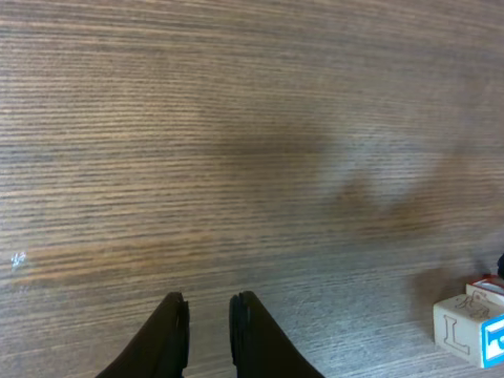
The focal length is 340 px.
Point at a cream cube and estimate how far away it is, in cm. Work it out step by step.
Position in the image: (473, 323)
Opposite edges: (465, 358), (483, 302)
Size in the image = sqrt((483 - 465)**2 + (358 - 302)**2) = 59 px
True size ~ 3.7 cm
Distance from the camera = focal length * true size / size in the image = 340 * 3.7 / 59 = 21.3 cm
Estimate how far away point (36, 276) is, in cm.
15.0
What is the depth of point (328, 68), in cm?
19.1
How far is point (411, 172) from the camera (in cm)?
21.5
